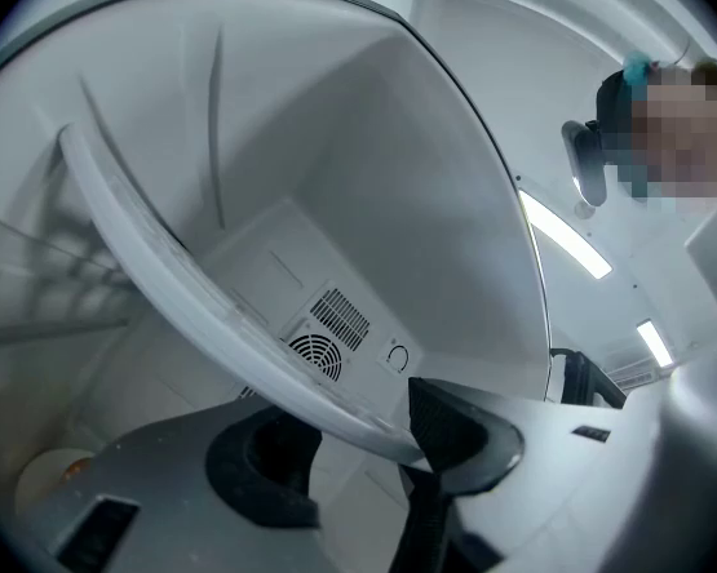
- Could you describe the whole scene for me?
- A gripper with black-tipped jaws is at a curved white panel inside a pale, boxy compartment with vents on its far wall. Outside the compartment on the right are bright strip lights and a person whose face has been pixelated. The wide-angle view bends the edges of everything.
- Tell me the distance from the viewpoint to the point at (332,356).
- 23.4 centimetres
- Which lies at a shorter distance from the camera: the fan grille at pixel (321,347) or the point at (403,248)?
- The point at (403,248)
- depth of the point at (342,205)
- 19.2 centimetres
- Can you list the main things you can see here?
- Gripper jaws, white shelf-like panel, vents, ceiling lights, blurred face
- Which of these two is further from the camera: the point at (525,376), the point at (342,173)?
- The point at (525,376)
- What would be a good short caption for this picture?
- Gripper reaching inside a white compartment
